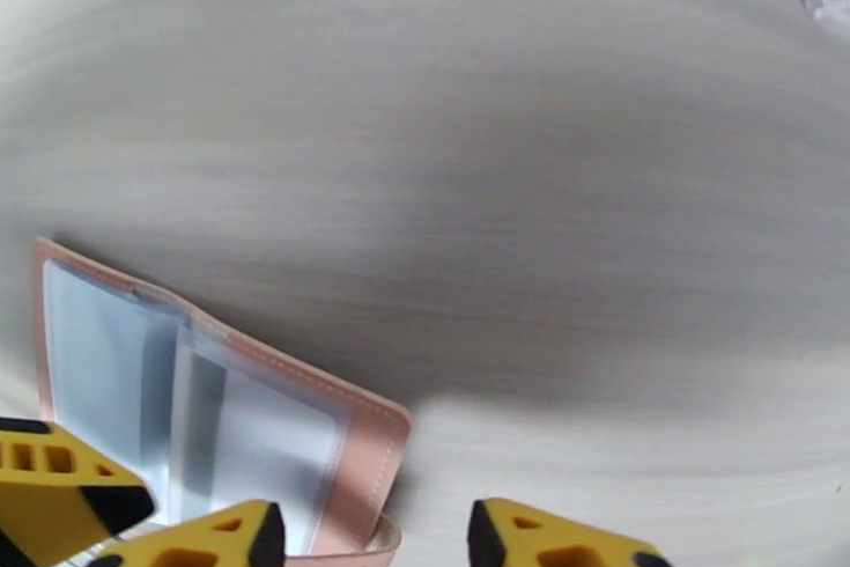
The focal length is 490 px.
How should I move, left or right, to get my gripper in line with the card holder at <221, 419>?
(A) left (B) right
(A) left
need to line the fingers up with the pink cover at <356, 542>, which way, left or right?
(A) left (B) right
(A) left
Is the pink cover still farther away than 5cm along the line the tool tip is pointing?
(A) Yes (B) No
(B) No
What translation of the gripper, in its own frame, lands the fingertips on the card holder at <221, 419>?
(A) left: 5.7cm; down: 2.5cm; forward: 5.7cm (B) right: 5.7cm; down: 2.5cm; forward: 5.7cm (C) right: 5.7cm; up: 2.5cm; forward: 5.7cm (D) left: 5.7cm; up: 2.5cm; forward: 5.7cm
(A) left: 5.7cm; down: 2.5cm; forward: 5.7cm
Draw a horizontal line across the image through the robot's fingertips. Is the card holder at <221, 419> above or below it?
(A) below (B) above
(B) above
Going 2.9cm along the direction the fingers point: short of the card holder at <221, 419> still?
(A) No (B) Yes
(B) Yes
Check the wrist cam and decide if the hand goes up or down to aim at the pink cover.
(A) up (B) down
(B) down
